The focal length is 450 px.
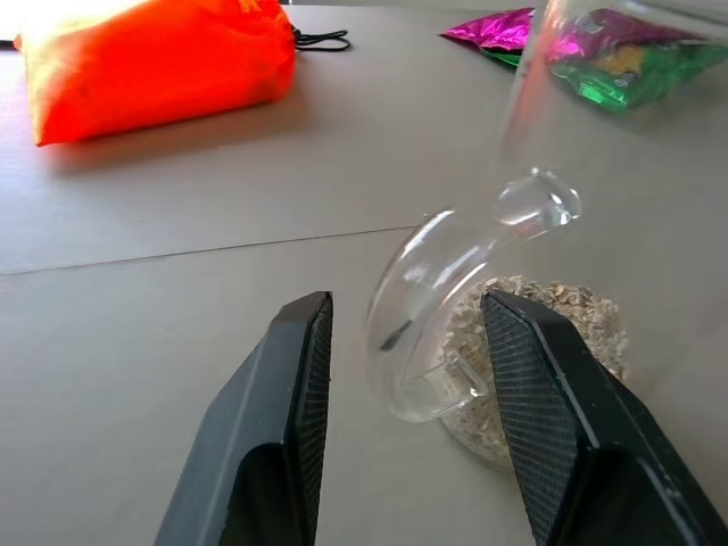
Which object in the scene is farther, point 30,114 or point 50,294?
point 30,114

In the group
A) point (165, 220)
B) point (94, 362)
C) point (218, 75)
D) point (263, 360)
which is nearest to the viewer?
point (263, 360)

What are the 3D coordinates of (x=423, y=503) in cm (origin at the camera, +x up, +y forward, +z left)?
(-6.9, 13.4, -1.8)

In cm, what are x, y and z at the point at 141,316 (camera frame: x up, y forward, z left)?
(-1.6, 17.4, 8.7)

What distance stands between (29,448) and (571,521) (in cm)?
14.9

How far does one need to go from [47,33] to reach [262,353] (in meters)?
0.281

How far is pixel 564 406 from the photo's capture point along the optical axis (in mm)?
62

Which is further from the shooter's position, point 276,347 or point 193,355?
point 193,355

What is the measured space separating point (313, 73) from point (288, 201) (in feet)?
0.590

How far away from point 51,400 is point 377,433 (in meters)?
0.107

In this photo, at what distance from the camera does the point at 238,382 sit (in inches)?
2.70

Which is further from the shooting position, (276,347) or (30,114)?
(30,114)

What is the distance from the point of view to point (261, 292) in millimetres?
189

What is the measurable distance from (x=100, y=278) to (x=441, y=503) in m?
0.159

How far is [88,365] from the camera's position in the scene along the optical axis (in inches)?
6.16

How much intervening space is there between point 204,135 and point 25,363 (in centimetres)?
17.1

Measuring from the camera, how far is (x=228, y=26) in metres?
0.272

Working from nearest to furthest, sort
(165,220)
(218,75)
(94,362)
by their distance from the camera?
1. (94,362)
2. (165,220)
3. (218,75)

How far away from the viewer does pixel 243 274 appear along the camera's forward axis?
0.195 m

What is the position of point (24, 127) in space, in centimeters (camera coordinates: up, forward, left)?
(8.8, 26.4, 20.2)

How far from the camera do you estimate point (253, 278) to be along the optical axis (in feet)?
0.637

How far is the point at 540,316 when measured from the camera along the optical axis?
0.265ft

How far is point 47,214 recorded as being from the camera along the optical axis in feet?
0.702
